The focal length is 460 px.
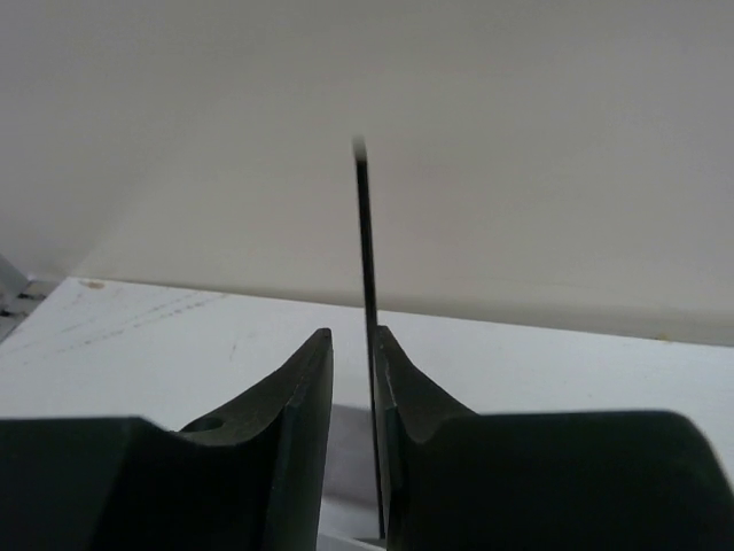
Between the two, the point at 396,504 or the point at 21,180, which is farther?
the point at 21,180

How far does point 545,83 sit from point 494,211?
0.091 m

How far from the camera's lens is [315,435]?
94 mm

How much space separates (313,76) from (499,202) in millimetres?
142

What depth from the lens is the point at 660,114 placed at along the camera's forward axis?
23.1 cm

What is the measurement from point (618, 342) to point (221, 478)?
0.355 meters

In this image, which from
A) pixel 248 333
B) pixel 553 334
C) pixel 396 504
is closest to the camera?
pixel 396 504

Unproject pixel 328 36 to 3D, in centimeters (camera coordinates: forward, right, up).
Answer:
(24.8, -2.2, 13.4)

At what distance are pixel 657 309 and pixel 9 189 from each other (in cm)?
60.1

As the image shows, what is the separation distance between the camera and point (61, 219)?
1.538ft

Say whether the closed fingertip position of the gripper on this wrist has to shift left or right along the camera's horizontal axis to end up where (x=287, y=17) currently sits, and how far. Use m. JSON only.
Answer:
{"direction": "left", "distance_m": 0.040}

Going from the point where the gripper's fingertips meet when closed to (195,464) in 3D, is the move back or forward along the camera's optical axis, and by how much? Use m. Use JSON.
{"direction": "back", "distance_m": 0.108}

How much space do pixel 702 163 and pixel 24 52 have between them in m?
0.440

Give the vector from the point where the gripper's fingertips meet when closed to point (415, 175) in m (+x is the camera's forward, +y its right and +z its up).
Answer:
(0.153, 0.036, 0.088)

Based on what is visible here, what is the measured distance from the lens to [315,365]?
108 millimetres

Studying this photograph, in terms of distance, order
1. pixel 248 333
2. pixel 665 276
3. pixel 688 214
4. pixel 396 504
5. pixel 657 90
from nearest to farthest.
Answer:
pixel 396 504 < pixel 657 90 < pixel 688 214 < pixel 665 276 < pixel 248 333

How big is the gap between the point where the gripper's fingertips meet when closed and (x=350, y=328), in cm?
25.4

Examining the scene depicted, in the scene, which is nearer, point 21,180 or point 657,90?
point 657,90

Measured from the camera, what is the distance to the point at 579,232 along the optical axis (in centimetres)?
29.9

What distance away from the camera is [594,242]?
0.301 m

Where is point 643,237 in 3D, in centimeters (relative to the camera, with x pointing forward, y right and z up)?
(28.7, 17.6, 2.7)

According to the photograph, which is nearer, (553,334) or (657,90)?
(657,90)

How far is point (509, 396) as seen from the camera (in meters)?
0.327

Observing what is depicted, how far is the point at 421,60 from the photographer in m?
0.244

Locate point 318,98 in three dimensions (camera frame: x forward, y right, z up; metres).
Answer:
(0.279, -0.031, 0.112)

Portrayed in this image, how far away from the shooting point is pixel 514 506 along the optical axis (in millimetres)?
30
